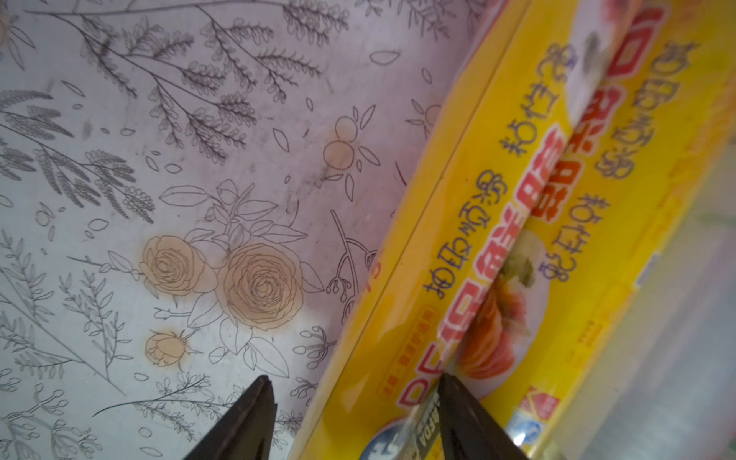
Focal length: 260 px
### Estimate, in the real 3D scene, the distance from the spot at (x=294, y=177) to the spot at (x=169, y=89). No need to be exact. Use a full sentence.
Taking depth into account, the spot at (x=294, y=177) and the spot at (x=169, y=89) are 2 inches apart.

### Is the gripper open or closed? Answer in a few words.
Open, with a gap between the fingers.

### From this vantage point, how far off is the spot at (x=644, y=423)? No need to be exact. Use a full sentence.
The photo places the spot at (x=644, y=423) at a depth of 3 inches.

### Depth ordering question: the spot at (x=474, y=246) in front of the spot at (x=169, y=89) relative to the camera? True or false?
True

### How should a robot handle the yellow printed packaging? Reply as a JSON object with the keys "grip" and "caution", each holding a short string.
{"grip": "Hold it across its narrow width with light, even pressure", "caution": "Avoid squeezing hard, as the packaging could crush or crease"}

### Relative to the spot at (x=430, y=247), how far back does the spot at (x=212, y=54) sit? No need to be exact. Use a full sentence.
Seen from the camera, the spot at (x=212, y=54) lies further off than the spot at (x=430, y=247) by about 1 inch.

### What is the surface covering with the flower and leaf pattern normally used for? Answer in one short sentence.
A covering like this is normally used to protect and decorate a table.

